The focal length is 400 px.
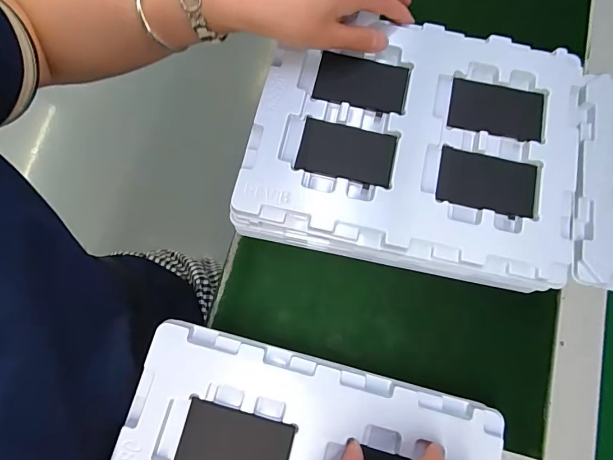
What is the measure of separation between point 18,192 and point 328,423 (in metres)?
0.261

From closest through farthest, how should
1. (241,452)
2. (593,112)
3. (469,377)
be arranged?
1. (241,452)
2. (469,377)
3. (593,112)

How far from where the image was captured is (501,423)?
0.308 m

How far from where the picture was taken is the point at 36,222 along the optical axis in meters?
0.247

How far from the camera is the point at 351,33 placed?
0.347 metres

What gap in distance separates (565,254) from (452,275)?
87 mm

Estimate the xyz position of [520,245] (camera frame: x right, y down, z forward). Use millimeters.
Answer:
(172, 12, 326)

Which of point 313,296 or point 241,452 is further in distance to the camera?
point 313,296

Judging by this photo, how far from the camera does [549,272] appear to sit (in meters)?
0.321

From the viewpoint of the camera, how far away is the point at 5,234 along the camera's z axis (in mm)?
224

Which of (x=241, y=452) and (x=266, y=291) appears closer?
(x=241, y=452)

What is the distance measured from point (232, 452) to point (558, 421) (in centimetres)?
26.6

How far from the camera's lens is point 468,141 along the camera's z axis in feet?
1.164

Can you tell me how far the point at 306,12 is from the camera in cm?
32.0

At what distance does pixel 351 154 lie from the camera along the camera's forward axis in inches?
13.68

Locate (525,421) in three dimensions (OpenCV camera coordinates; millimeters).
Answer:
(183, 160, 338)

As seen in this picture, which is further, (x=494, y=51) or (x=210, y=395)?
(x=494, y=51)

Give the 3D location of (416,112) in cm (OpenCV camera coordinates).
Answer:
(9.7, -10.3, 35.7)

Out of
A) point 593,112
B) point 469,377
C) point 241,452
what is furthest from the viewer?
point 593,112

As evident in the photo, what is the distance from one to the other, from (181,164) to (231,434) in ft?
1.985

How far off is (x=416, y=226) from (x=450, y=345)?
113 mm

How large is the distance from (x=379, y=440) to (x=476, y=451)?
0.071 m

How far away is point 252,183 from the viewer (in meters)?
0.335
